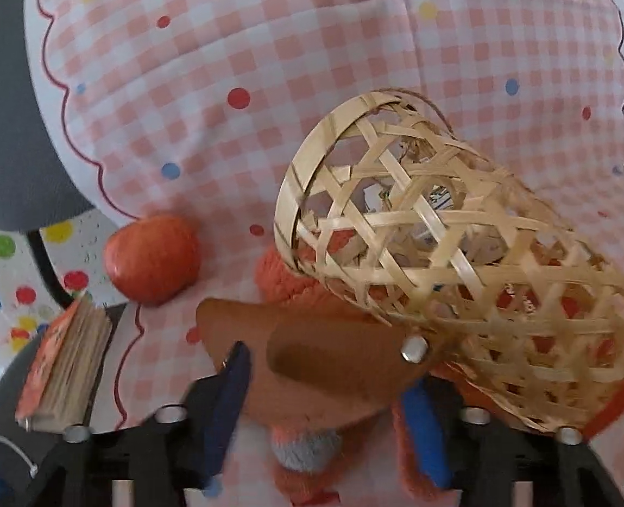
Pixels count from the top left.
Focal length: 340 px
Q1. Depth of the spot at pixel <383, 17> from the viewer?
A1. 184mm

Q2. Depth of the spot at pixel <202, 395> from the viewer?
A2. 82mm

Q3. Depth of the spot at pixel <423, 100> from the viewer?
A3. 212mm

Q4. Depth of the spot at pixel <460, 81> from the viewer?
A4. 219mm

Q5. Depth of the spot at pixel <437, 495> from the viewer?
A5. 93mm

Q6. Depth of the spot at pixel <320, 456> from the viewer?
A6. 114mm

